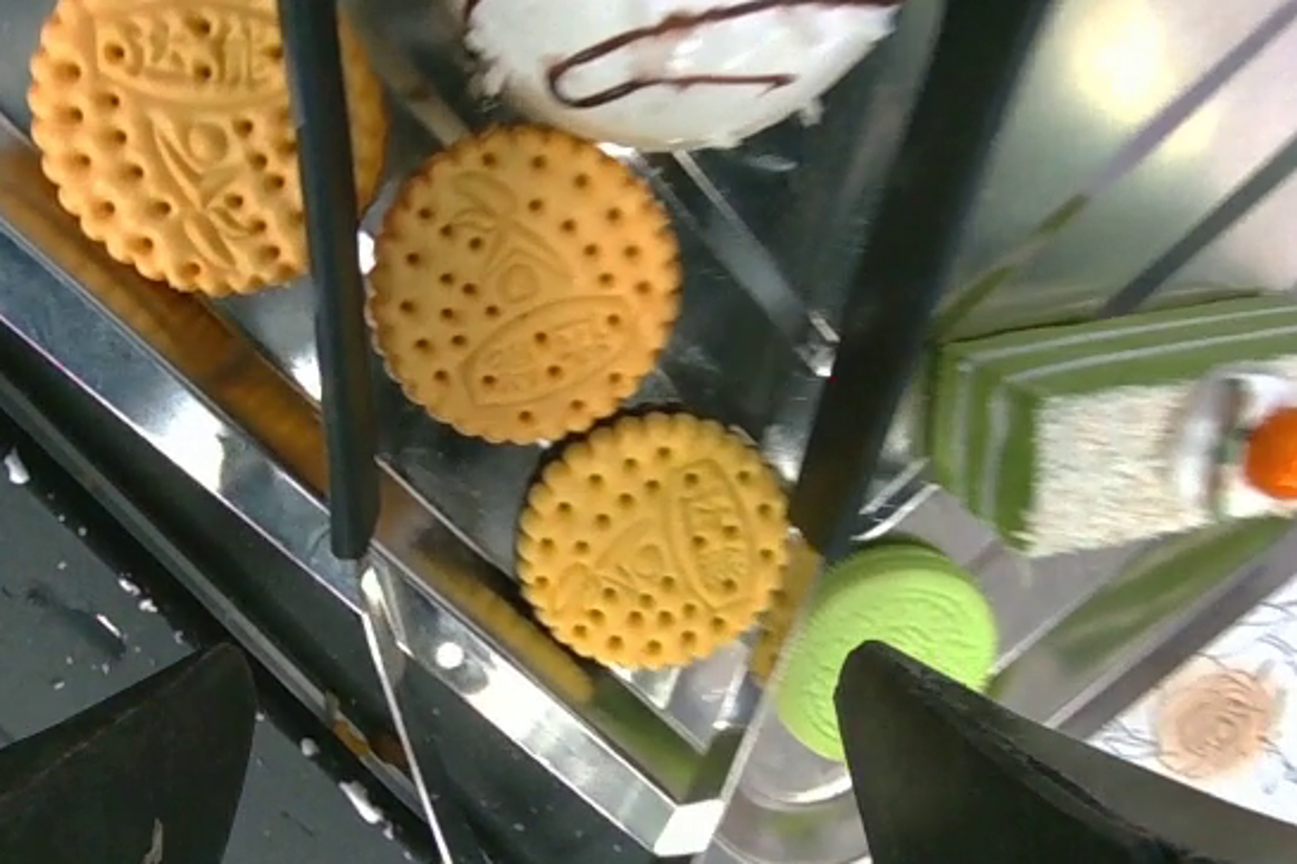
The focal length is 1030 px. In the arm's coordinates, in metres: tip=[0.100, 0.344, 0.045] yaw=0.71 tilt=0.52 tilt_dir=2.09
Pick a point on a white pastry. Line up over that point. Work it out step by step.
White pastry: pixel (662, 53)
Where the gripper would land: (526, 577)
Error right in the picture ≈ 0.016 m
Error up in the picture ≈ 0.081 m
Picture right, in the arm's axes = (cos(yaw), sin(yaw)) = (cos(0.71), sin(0.71)) = (0.758, 0.652)
Picture up, in the arm's axes = (-sin(yaw), cos(yaw)) = (-0.652, 0.758)
Move = error right × picture right + error up × picture up = 0.016 × (0.758, 0.652) + 0.081 × (-0.652, 0.758) = (-0.041, 0.072) m
New position = tip + move = (0.100, 0.344) + (-0.041, 0.072) = (0.059, 0.416) m
Distance to move = √((-0.041)² + 0.072²) = 0.083 m
Lined up before the move (within 0.02 m)? 0.083 ≥ 0.02, so no
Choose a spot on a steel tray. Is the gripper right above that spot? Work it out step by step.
Steel tray: pixel (1181, 182)
Where the gripper would land: (526, 577)
Error right in the picture ≈ 0.114 m
Error up in the picture ≈ 0.065 m
Picture right, in the arm's axes = (cos(yaw), sin(yaw)) = (cos(0.71), sin(0.71)) = (0.758, 0.652)
Picture up, in the arm's axes = (-sin(yaw), cos(yaw)) = (-0.652, 0.758)
Move = error right × picture right + error up × picture up = 0.114 × (0.758, 0.652) + 0.065 × (-0.652, 0.758) = (0.044, 0.124) m
New position = tip + move = (0.100, 0.344) + (0.044, 0.124) = (0.144, 0.468) m
Distance to move = √(0.044² + 0.124²) = 0.132 m
Lined up (within 0.02 m)? 0.132 ≥ 0.02, so no
